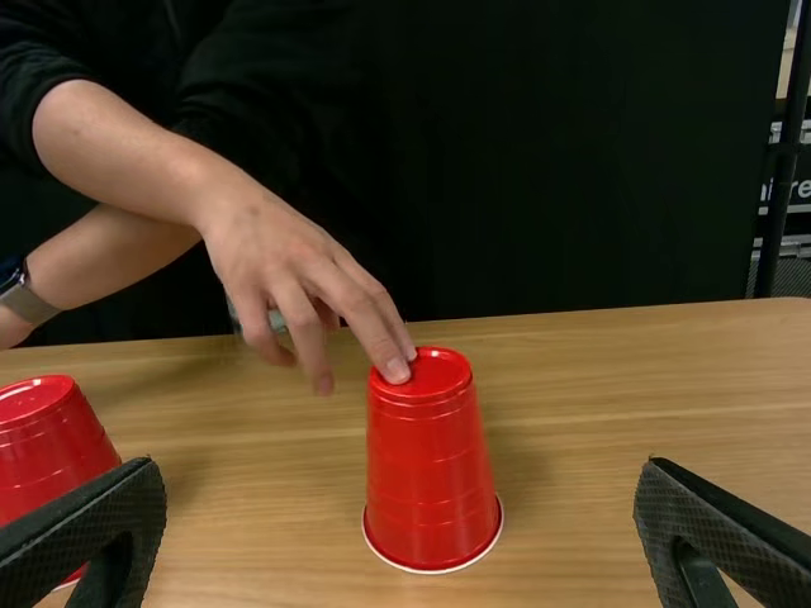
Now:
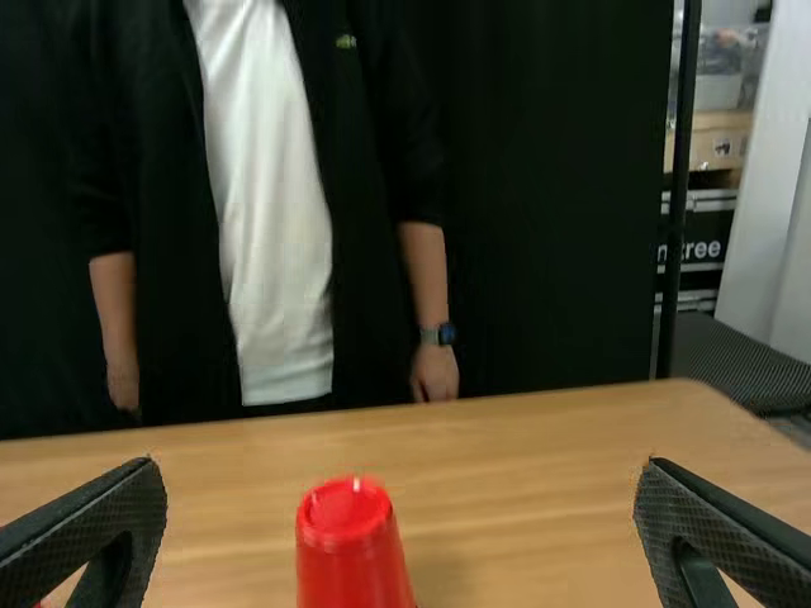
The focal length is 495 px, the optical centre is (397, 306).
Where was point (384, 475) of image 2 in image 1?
hidden
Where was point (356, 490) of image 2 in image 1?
[435, 357]
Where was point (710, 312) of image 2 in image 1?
[808, 258]
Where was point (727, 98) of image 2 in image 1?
out of view
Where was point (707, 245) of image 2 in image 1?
out of view
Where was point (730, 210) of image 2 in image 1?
out of view
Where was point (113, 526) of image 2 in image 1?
on the gripper
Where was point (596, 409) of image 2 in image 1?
[688, 324]
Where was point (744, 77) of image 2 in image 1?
out of view
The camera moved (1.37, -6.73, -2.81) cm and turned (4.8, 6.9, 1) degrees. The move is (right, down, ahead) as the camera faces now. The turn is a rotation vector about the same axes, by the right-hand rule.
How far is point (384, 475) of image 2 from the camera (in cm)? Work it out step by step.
In image 1: hidden, so can't triangulate
Depth by eye ≈ 52.9 cm
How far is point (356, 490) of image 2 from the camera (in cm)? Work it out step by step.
In image 1: (435, 357)
Lens distortion: small
Corrected for the turn = (435, 357) rotated by (-4.8, -6.9, -1) degrees = (377, 399)
Shift in y = 399 - 490 = -91 px
Pixels from centre = 399 - 306 = 93 px
Depth = (focal length * move down - pixels from centre * move ahead) / shift = (495 * (-6.73) - 93 * (-2.81)) / (-91) = (-3331.35 - (-261.33)) / (-91) = -3070.02 / (-91) = 33.7 cm
